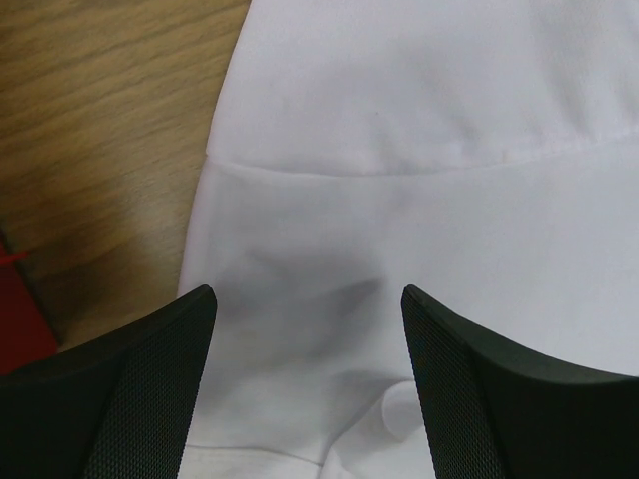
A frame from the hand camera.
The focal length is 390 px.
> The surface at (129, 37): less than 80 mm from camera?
no
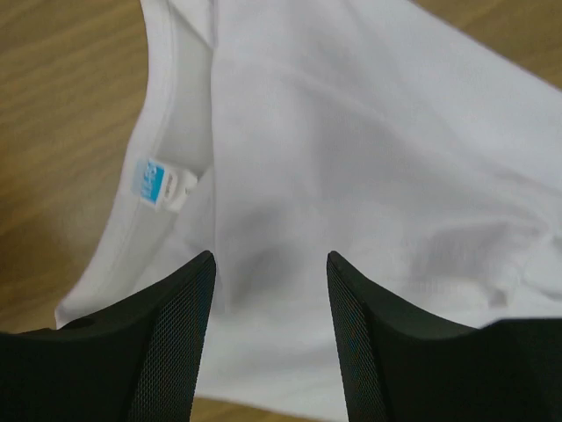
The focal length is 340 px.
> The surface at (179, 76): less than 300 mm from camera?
yes
